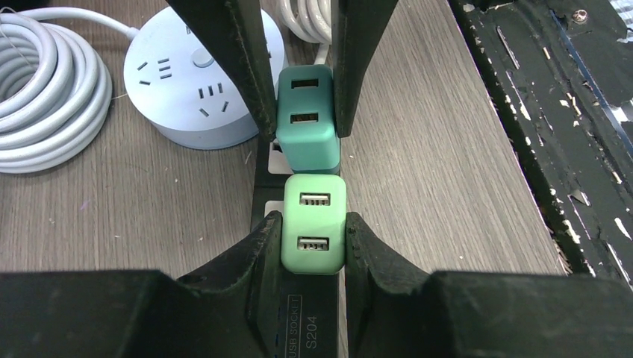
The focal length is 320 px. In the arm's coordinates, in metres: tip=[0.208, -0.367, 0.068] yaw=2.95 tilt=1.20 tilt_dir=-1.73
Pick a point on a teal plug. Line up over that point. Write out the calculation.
Teal plug: pixel (308, 139)
Where the gripper would land: (310, 219)
Offset right in the picture ≈ 0.001 m
Offset up in the picture ≈ 0.029 m
Picture right, in the arm's axes = (cos(yaw), sin(yaw)) = (cos(2.95), sin(2.95)) = (-0.982, 0.190)
Picture up, in the arm's axes = (-sin(yaw), cos(yaw)) = (-0.190, -0.982)
Move = offset right × picture right + offset up × picture up = 0.001 × (-0.982, 0.190) + 0.029 × (-0.190, -0.982) = (-0.006, -0.028) m
Target = tip + move = (0.208, -0.367) + (-0.006, -0.028) = (0.202, -0.395) m
Length of the move = √((-0.006)² + (-0.028)²) = 0.029 m
Lined up to begin with (within 0.02 m)? 0.029 ≥ 0.02, so no
